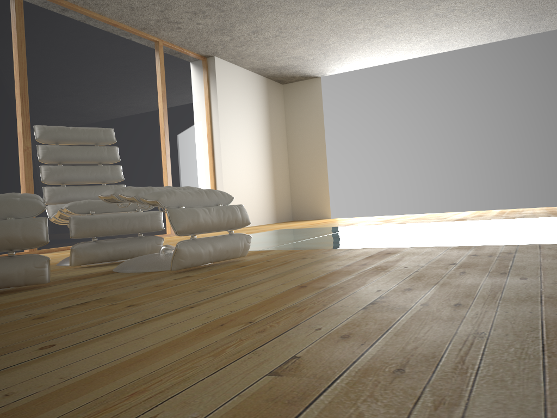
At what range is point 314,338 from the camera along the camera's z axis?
3.24 ft

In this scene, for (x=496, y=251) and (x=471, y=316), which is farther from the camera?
(x=496, y=251)

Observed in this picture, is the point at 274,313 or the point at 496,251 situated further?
the point at 496,251

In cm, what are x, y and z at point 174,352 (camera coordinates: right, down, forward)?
(-21, 31, 96)

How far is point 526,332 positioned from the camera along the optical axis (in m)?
0.93

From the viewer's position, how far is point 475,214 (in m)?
6.17

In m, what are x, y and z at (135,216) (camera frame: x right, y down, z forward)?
(-0.87, 0.13, 2.94)

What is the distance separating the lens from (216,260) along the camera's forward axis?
2.42 metres

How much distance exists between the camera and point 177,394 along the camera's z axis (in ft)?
2.42

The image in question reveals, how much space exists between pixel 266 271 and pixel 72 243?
10.6 ft

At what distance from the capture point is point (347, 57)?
7321 millimetres

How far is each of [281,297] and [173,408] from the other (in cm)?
79

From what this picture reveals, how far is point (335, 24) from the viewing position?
592cm

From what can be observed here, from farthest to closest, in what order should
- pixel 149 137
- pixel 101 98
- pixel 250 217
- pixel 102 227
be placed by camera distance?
pixel 250 217 > pixel 149 137 > pixel 101 98 > pixel 102 227

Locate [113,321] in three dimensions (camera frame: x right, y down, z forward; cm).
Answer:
(-44, 34, 129)

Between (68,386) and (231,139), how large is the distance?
6.34 meters

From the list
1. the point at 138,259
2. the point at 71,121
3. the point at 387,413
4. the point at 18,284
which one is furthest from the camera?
the point at 71,121

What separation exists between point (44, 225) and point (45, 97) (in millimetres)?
2894

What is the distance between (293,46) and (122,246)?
4542mm

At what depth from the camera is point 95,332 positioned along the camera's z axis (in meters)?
1.17

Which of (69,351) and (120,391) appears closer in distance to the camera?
(120,391)

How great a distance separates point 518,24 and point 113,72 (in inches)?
204

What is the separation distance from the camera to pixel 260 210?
25.0ft
